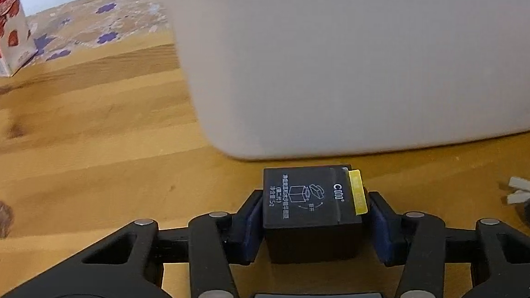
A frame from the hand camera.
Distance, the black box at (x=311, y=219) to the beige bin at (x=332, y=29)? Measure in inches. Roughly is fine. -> Approx. 3 inches
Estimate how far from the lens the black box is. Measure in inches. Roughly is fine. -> Approx. 5 inches
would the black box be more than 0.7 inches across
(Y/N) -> Y
